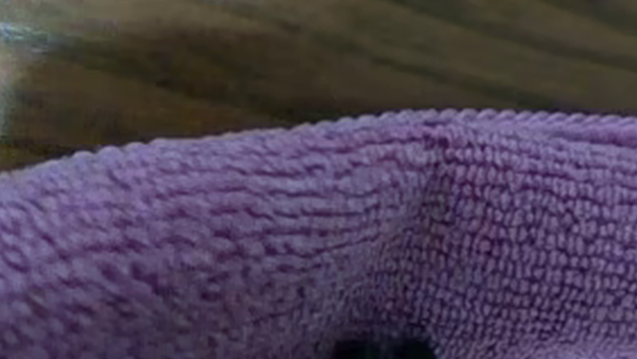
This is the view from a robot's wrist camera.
the fuzzy purple cloth @ [556, 274] camera depth:
9 centimetres
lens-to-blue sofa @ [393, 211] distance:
Not in the image
